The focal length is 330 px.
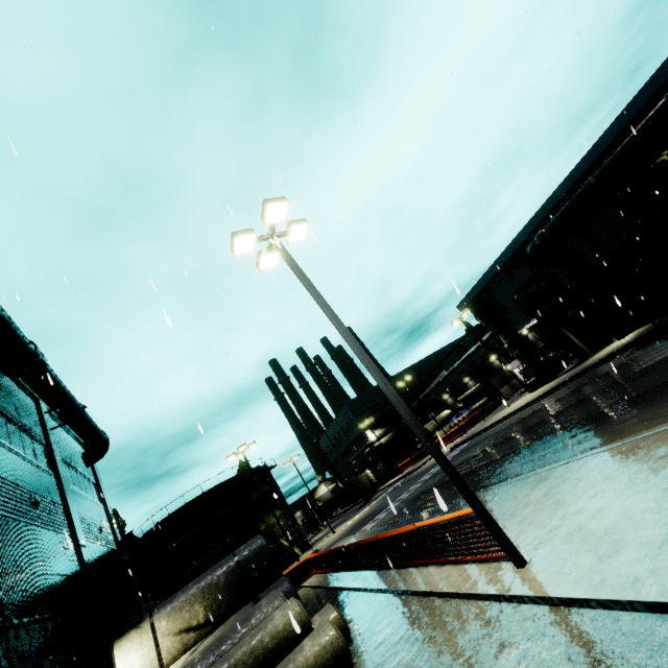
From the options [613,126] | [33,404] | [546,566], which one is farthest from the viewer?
[613,126]

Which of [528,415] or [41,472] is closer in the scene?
[41,472]

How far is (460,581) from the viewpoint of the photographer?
741cm

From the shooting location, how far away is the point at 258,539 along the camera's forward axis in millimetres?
13859

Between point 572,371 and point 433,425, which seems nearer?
point 572,371

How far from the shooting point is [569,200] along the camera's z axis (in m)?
23.2

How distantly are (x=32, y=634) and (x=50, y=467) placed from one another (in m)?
8.42

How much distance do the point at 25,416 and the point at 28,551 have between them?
22.4 ft

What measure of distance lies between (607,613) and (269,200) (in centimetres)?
997

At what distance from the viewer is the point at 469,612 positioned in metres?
6.45

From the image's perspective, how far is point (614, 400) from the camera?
13023 millimetres

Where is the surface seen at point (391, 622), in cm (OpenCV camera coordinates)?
(143, 714, 827)

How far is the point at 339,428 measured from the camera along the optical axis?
6688cm

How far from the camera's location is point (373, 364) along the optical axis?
805cm

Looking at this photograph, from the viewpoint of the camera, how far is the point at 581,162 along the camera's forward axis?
22.2 meters

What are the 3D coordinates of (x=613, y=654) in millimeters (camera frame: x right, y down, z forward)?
(3166, 3639, 3787)

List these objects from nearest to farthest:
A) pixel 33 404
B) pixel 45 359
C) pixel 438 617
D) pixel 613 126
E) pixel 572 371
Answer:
pixel 438 617 < pixel 45 359 < pixel 33 404 < pixel 613 126 < pixel 572 371

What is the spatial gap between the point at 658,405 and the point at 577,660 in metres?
8.80

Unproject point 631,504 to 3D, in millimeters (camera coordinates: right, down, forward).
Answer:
(5148, 2948, 5770)

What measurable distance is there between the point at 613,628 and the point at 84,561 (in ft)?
58.6

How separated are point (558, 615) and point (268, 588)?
1097 centimetres

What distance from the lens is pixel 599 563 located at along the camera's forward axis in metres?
5.01

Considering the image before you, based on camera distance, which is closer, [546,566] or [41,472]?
[546,566]
